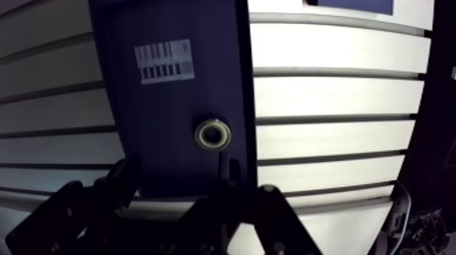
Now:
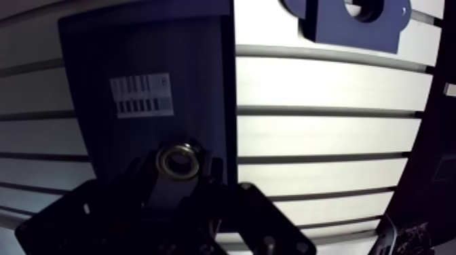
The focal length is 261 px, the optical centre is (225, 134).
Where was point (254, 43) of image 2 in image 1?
[265, 11]
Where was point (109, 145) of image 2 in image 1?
[133, 111]
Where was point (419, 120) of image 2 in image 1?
[422, 82]
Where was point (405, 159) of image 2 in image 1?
[413, 122]
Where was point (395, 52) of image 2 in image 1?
[391, 13]
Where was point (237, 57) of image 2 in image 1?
[251, 24]
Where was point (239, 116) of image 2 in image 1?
[255, 79]
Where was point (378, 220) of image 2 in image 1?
[392, 185]
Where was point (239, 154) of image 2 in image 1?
[257, 116]
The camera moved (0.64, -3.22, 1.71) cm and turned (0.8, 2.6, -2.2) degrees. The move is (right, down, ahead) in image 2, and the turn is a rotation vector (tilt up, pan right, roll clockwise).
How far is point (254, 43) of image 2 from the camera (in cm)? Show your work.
In image 1: (265, 11)
Lens distortion: too large to triangulate
Estimated depth ≈ 18.8 cm
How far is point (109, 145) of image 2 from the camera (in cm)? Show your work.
In image 1: (133, 111)
Lens distortion: too large to triangulate
Estimated depth ≈ 22.0 cm
